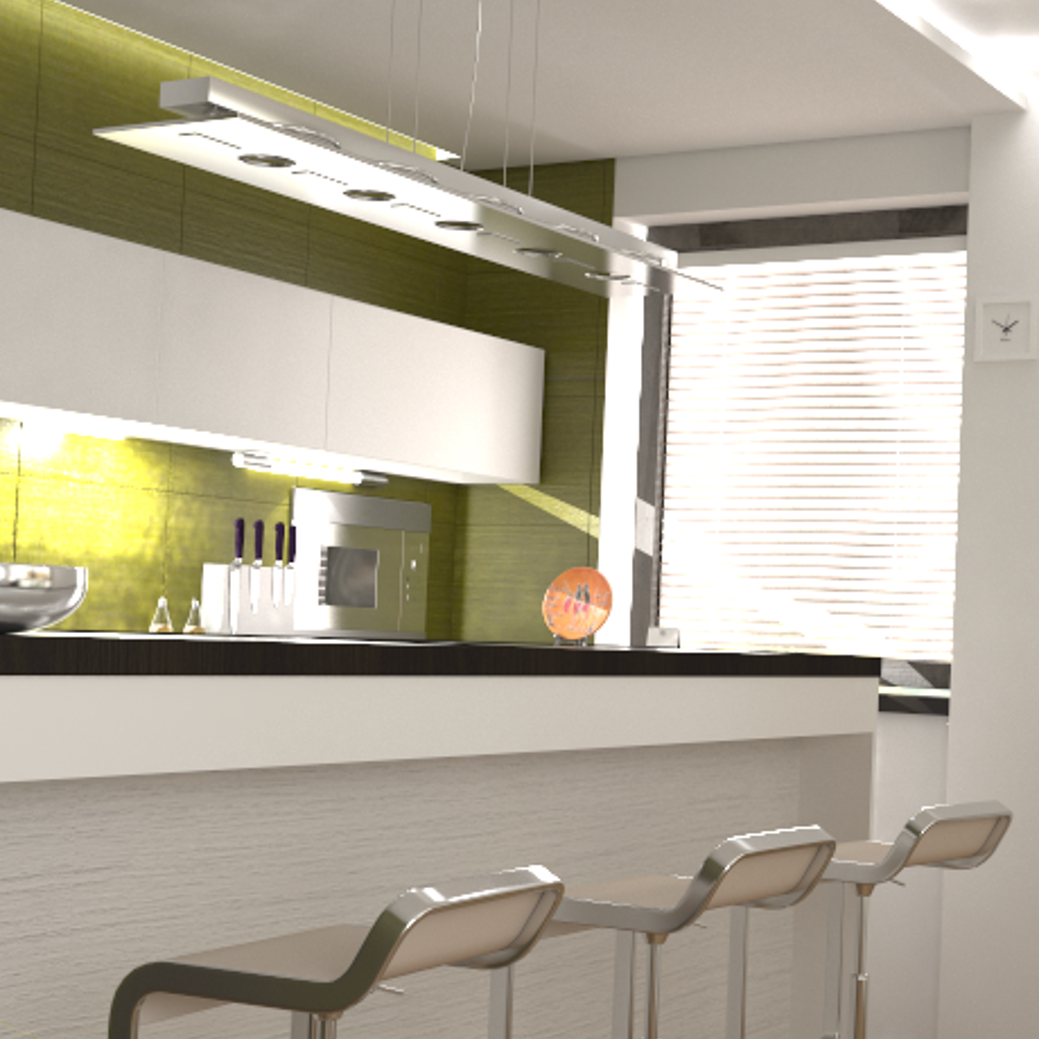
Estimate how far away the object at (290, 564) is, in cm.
564.8
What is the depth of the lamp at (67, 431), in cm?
513.4
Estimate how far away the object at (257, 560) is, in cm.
552.5
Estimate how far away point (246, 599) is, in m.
5.512
